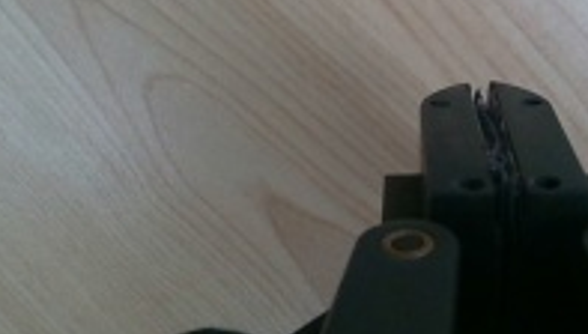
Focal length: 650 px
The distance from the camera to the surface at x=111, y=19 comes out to 17 cm.
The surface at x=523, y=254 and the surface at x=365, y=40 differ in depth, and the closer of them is the surface at x=523, y=254.
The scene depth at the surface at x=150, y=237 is 18 cm.
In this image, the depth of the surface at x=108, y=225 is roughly 18 cm.
